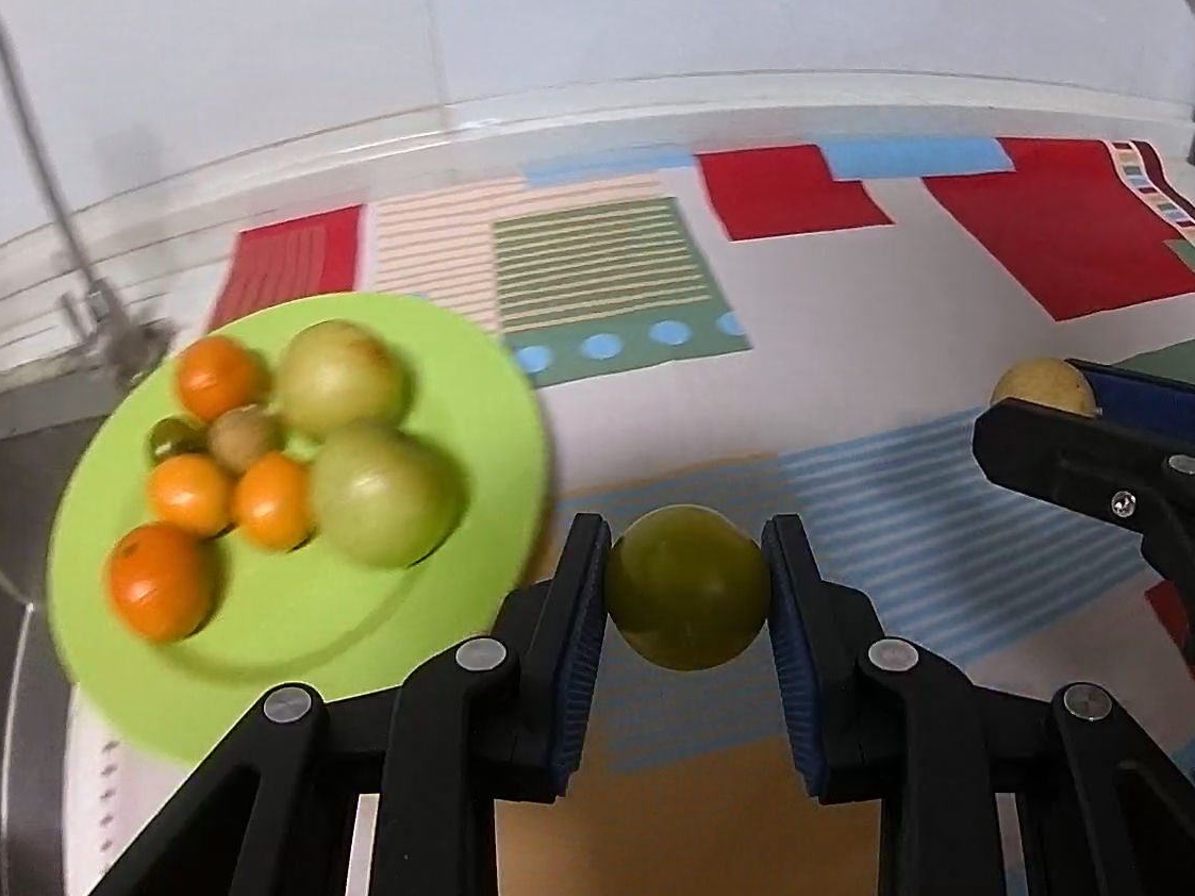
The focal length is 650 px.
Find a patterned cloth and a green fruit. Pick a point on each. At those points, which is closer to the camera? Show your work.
Patterned cloth: at (1066, 251), depth ≈ 36.3 cm
Green fruit: at (689, 586), depth ≈ 10.2 cm
Compare the depths: 10.2 < 36.3
Closer: green fruit
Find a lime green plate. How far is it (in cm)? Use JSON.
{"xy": [289, 634], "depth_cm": 17.4}
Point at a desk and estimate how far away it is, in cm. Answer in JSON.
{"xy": [907, 411], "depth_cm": 26.4}
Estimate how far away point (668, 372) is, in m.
0.276
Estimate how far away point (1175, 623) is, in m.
0.182
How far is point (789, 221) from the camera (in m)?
0.369
